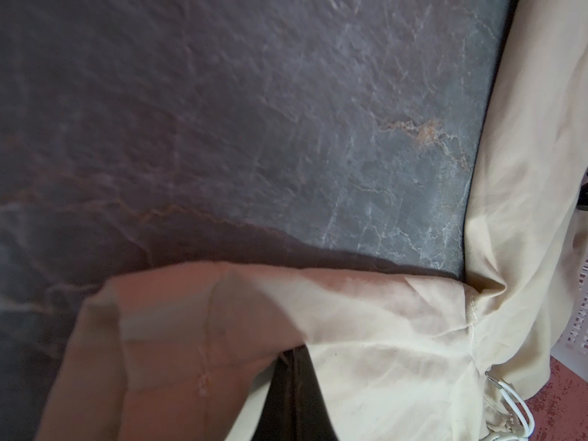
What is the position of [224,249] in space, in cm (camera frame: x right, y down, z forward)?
(-2.0, 0.8, 7.2)

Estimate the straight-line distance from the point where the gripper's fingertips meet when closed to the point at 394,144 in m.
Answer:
0.092

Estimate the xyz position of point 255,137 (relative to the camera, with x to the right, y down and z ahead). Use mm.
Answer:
(-11, -22, 70)

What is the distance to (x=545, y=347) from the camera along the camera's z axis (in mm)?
270

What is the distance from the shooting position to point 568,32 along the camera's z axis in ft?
0.442

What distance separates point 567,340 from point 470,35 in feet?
1.643

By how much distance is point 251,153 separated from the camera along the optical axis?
2.76 inches

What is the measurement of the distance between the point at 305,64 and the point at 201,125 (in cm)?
3.6

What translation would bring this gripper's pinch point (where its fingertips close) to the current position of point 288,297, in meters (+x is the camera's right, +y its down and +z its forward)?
(-0.001, -0.025, -0.008)

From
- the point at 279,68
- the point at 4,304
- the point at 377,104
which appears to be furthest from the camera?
the point at 377,104

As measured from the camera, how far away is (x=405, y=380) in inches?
5.92

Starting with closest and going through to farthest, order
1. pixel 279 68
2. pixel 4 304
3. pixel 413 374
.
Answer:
pixel 4 304
pixel 279 68
pixel 413 374

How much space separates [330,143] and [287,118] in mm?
19

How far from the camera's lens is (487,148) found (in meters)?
0.148

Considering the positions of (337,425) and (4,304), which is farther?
(337,425)

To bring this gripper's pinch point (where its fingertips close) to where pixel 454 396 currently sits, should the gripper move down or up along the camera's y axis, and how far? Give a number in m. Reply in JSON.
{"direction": "down", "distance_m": 0.088}

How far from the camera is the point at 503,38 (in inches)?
5.40

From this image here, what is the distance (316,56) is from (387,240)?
3.16 inches

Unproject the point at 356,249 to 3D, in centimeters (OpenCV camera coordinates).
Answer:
(2.7, 1.2, 10.7)

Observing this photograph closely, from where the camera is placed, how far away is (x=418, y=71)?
0.339ft

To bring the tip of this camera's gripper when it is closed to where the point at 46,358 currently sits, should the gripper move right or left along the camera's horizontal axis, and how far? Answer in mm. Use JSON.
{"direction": "left", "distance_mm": 53}

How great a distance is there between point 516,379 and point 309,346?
334 mm

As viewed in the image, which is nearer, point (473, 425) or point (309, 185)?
point (309, 185)

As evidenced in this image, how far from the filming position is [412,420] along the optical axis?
0.573 feet

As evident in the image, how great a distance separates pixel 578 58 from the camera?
0.477 ft

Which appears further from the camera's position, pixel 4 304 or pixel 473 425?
pixel 473 425

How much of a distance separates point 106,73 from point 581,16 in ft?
0.743
